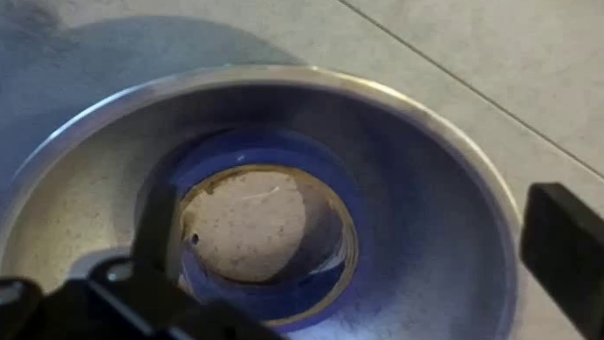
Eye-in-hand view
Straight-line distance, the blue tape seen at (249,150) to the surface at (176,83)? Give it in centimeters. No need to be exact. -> 8 cm
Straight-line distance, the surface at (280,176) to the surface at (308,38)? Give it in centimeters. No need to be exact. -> 6 cm
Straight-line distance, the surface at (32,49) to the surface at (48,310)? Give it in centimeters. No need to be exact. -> 17 cm
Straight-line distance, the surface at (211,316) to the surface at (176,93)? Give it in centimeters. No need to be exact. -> 10 cm
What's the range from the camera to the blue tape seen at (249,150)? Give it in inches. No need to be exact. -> 10 in
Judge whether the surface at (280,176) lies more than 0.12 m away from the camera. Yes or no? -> yes
